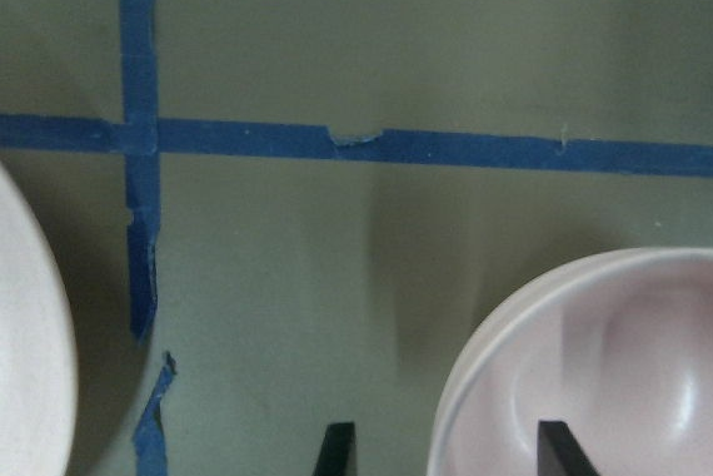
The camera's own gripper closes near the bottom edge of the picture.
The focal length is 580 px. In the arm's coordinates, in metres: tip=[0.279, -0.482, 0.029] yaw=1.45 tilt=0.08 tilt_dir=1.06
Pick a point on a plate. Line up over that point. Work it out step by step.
Plate: at (38, 343)
Spot straight below the gripper: (446, 455)
Error right in the picture ≈ -0.112 m
Error up in the picture ≈ 0.033 m
Picture right, in the arm's axes = (cos(yaw), sin(yaw)) = (cos(1.45), sin(1.45)) = (0.121, 0.993)
Picture up, in the arm's axes = (-sin(yaw), cos(yaw)) = (-0.993, 0.121)
Move = error right × picture right + error up × picture up = -0.112 × (0.121, 0.993) + 0.033 × (-0.993, 0.121) = (-0.046, -0.107) m
Target = tip + move = (0.279, -0.482) + (-0.046, -0.107) = (0.233, -0.589) m
Length of the move = √((-0.046)² + (-0.107)²) = 0.116 m
Already lined up (within 0.02 m)? 0.116 ≥ 0.02, so no
